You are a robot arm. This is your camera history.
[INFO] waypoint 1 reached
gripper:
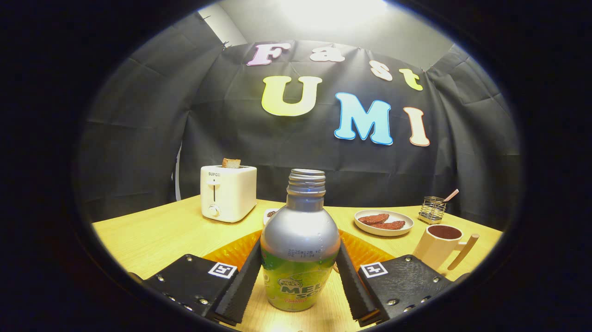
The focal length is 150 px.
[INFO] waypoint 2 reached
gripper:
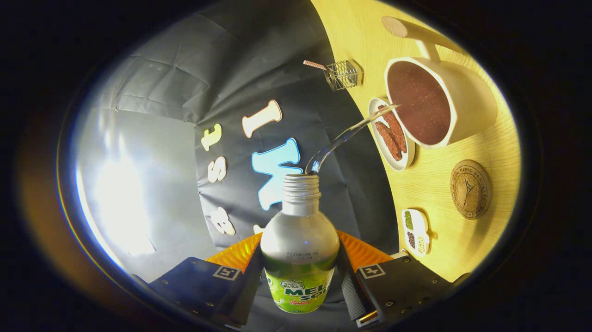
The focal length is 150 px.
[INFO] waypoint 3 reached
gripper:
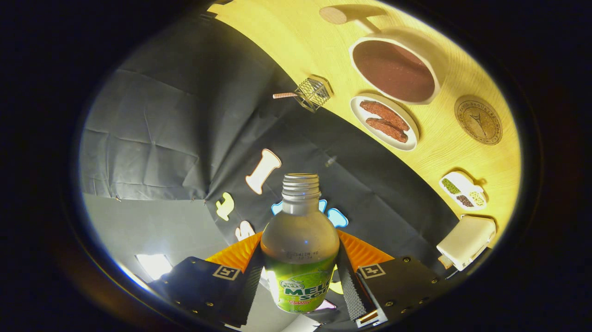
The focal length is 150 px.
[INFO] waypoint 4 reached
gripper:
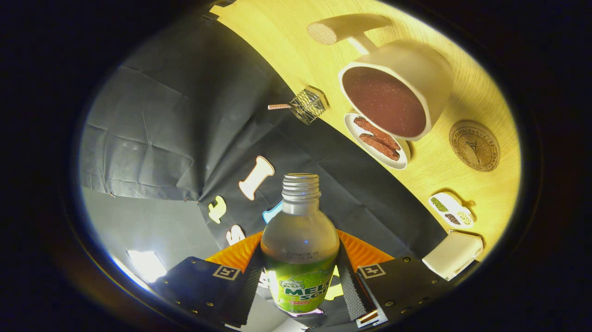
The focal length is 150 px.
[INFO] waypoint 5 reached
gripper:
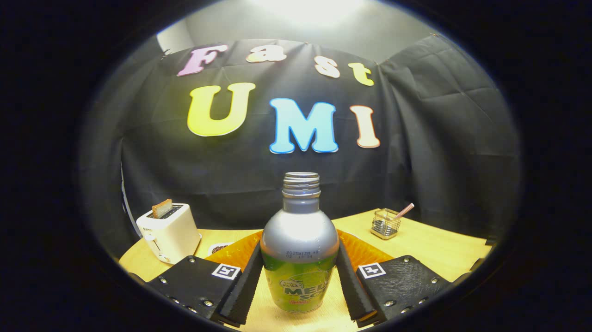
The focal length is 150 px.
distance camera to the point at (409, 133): 76 cm
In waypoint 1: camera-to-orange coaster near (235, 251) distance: 9 cm
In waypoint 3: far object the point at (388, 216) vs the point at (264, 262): The point at (388, 216)
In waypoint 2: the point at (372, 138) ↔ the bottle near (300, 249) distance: 58 cm
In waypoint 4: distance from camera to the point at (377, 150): 32 cm
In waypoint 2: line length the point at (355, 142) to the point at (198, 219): 152 cm
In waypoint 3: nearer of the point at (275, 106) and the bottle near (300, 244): The bottle near (300, 244)
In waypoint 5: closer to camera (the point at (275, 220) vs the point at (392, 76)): The point at (275, 220)
